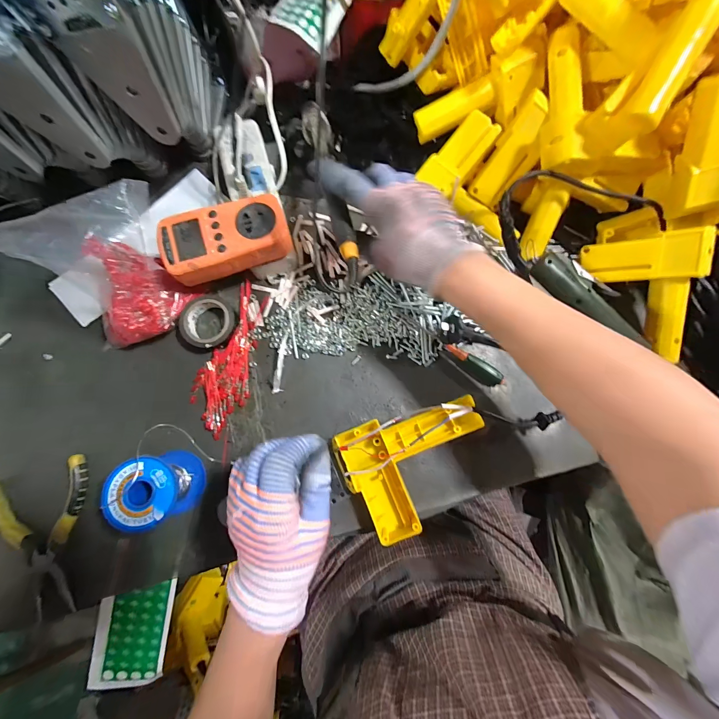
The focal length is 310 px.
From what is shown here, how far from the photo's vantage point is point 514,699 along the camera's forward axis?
0.190 metres

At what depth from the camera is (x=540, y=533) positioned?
1.027m

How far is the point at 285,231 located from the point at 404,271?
0.139m

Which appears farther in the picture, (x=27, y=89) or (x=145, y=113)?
(x=145, y=113)

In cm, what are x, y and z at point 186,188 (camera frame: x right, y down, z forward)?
(-22.4, -22.1, 39.7)

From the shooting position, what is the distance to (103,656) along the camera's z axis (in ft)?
1.025

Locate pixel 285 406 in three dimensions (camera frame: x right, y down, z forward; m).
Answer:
(-0.084, 0.053, 0.345)

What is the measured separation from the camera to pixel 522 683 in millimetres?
196

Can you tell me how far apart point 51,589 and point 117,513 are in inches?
5.44

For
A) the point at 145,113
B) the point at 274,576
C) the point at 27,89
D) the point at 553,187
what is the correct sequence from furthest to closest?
the point at 553,187 > the point at 145,113 > the point at 27,89 > the point at 274,576

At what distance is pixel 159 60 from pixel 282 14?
0.160 metres

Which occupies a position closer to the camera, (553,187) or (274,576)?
(274,576)

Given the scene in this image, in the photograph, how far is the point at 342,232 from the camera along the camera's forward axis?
0.947 feet

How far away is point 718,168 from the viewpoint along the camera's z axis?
0.286m

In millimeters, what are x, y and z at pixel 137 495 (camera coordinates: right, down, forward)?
(-195, 119, 270)

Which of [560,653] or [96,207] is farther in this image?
[96,207]

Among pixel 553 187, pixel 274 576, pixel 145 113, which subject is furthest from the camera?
pixel 553 187

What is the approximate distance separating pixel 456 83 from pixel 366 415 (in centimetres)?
40.3

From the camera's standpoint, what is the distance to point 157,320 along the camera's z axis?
0.332 meters

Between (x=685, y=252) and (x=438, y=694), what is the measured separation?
458 millimetres

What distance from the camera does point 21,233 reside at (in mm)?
253

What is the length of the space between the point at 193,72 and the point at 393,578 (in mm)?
617

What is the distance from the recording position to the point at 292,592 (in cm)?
21.7
